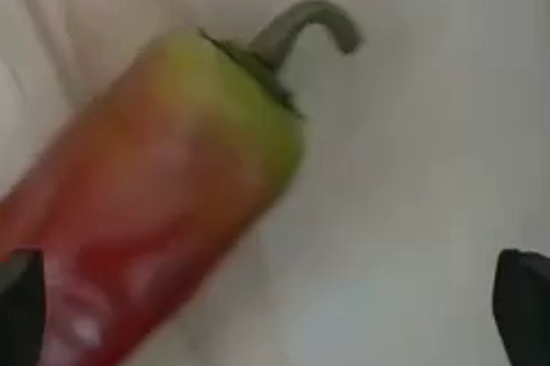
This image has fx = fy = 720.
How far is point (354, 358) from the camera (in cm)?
18.2
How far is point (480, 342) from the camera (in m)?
0.184
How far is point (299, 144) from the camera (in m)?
0.133
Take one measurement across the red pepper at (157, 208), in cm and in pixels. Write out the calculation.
Real size ~ 4.1 cm
Edges: (70, 121), (215, 266)
Size in the image = sqrt((215 - 70)**2 + (266 - 121)**2) = 205 px
